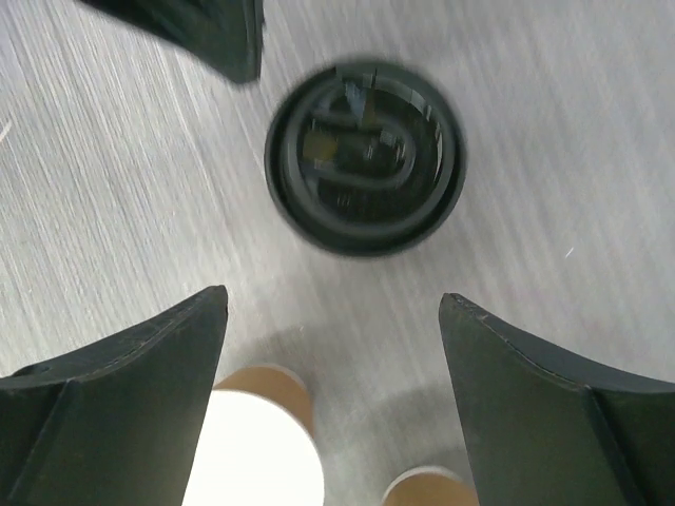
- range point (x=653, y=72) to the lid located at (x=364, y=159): 23 cm
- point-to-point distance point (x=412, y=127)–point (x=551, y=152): 15 cm
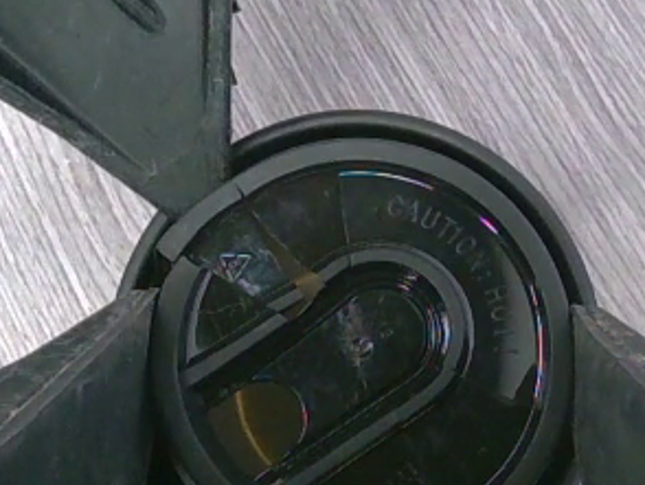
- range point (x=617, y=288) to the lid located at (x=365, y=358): 13 cm
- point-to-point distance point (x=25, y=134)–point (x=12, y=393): 17 cm
